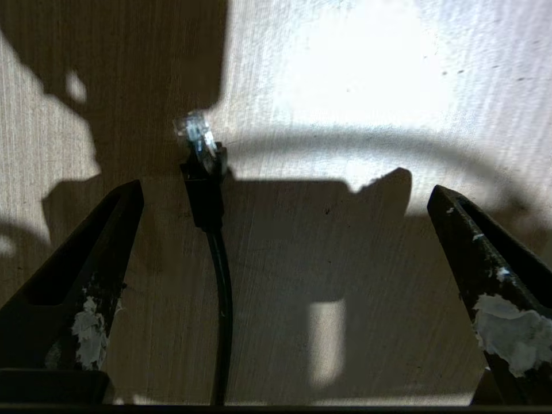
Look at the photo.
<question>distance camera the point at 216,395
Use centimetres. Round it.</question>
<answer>The depth of the point at 216,395 is 17 centimeters.</answer>
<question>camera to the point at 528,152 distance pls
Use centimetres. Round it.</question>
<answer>In this image, the depth of the point at 528,152 is roughly 14 centimeters.</answer>
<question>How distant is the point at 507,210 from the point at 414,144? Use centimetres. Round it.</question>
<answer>A string stretched from the point at 414,144 to the point at 507,210 would measure 5 centimeters.</answer>
